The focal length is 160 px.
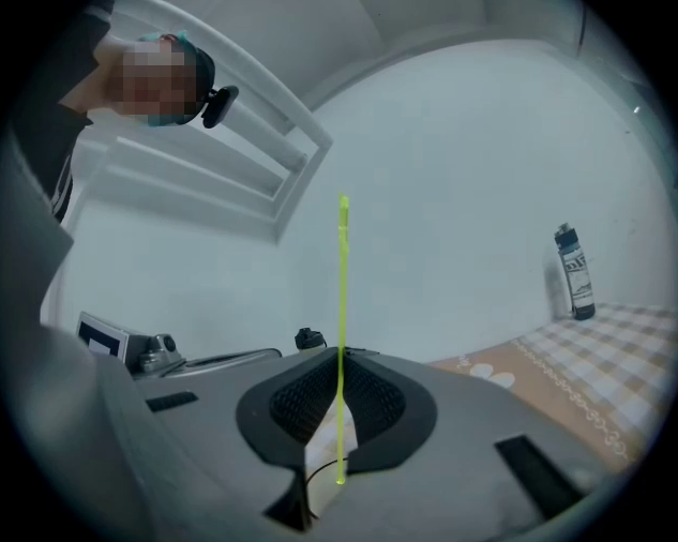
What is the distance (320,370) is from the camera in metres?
0.09

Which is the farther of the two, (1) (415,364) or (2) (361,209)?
(2) (361,209)

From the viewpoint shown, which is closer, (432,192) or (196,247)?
(432,192)

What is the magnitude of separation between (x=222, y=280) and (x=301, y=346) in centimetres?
49.4

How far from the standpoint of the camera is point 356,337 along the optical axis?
2.001 feet

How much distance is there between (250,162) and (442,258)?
110.2cm

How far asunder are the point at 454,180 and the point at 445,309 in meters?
0.46

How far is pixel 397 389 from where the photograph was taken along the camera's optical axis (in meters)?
0.06

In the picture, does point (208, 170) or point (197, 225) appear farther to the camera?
point (208, 170)

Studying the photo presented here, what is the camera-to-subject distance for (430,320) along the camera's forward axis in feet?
1.58

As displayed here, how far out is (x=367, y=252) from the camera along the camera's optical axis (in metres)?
0.62

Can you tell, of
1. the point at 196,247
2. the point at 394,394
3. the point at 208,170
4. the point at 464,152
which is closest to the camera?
the point at 394,394

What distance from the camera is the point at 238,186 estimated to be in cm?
82.4

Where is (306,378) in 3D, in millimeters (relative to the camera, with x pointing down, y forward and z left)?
(55, 73, 16)

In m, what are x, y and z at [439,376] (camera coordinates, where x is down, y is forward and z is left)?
(0.051, 0.063, -0.049)

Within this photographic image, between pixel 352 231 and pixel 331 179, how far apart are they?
329mm

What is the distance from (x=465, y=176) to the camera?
1.467 feet

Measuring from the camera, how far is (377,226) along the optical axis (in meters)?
0.61

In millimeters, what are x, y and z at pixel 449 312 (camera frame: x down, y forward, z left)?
(133, 453, -352)

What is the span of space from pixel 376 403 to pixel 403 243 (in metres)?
0.56

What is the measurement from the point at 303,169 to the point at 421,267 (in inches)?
33.86

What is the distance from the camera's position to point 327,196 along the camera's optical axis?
75.6 cm

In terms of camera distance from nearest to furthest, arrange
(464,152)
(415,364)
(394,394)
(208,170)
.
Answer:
(394,394) → (415,364) → (464,152) → (208,170)
